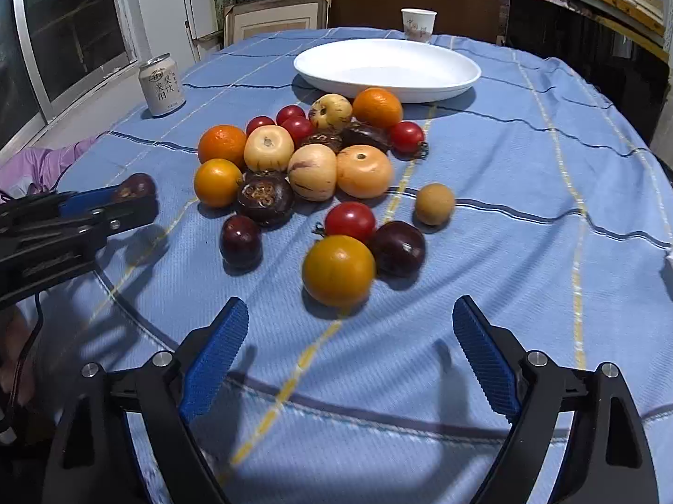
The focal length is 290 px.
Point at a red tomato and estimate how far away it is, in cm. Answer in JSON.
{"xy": [350, 221], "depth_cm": 16.8}
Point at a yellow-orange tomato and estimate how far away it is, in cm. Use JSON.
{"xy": [338, 270], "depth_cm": 13.6}
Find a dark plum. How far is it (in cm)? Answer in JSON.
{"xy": [399, 247], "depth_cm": 15.2}
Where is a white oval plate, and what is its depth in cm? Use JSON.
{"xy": [387, 67], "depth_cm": 39.8}
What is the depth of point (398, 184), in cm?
22.0
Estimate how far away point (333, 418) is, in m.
0.109
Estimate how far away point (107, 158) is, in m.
0.289
